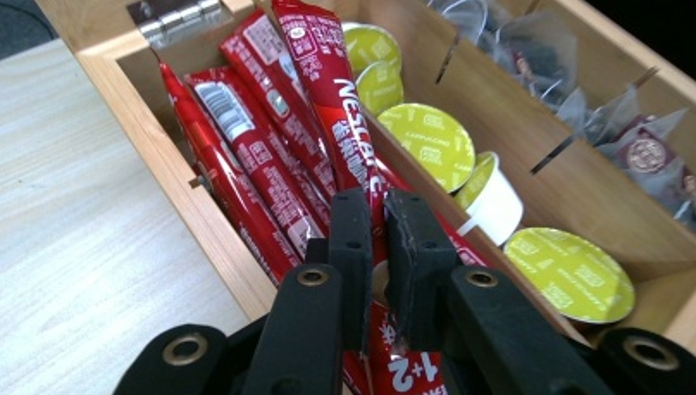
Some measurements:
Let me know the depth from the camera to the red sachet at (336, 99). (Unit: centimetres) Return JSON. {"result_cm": 11.4}
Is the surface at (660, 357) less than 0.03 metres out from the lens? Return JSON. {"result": false}
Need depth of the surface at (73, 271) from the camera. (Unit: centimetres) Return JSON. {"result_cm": 18.1}
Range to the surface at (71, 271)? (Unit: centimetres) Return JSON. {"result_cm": 18.1}
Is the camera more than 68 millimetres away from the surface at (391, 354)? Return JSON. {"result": true}
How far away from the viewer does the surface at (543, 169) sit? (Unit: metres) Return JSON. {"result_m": 0.181}
